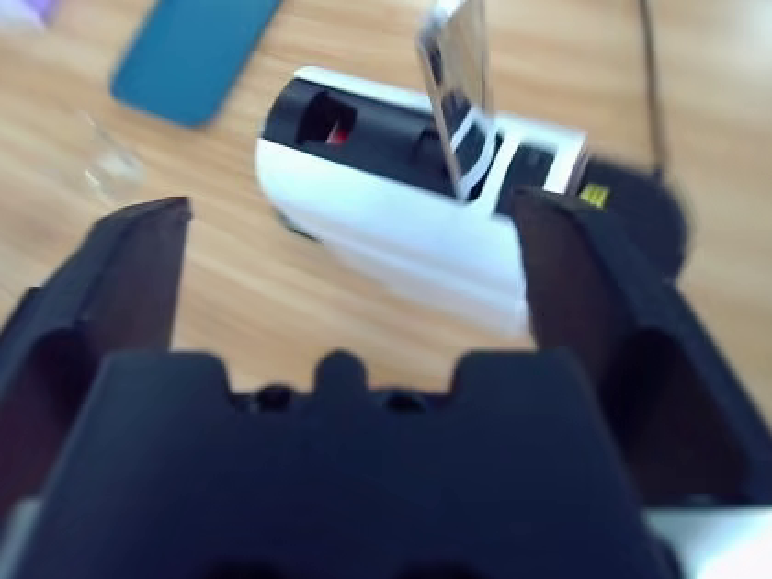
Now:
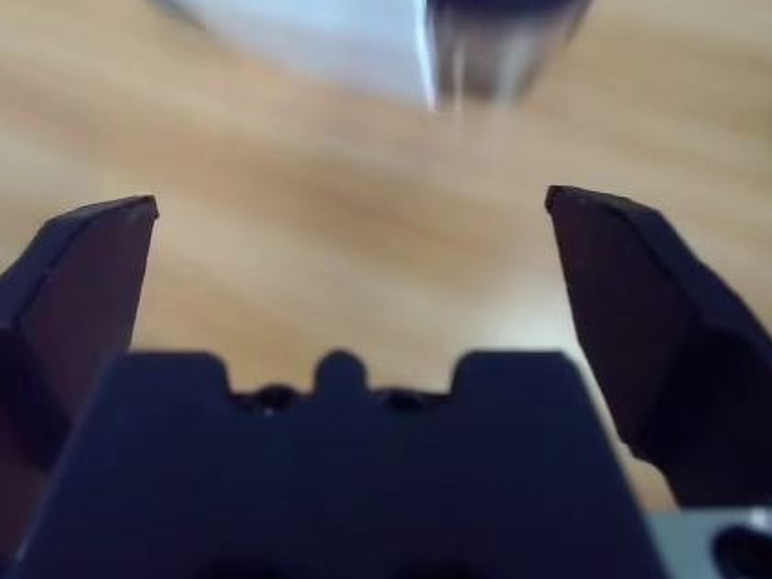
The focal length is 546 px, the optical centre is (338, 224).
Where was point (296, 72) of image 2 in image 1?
[398, 292]
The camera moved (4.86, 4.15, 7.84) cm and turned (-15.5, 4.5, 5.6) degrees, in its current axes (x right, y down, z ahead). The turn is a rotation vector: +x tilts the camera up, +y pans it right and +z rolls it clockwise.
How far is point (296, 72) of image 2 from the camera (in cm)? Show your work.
Match in image 1: (398, 292)
Lens distortion: small
With the camera's turn undone = (398, 292) rotated by (15.5, -4.5, -5.6) degrees = (354, 139)
Parallax in y = 139 - 72 = 67 px
Pixels from centre = 139 - 224 = -85 px
Depth = (focal length * move down - pixels from centre * move ahead) / parallax = (546 * 4.15 - (-85) * 7.84) / 67 = (2265.9 - (-666.4)) / 67 = 2932.3 / 67 = 43.8 cm
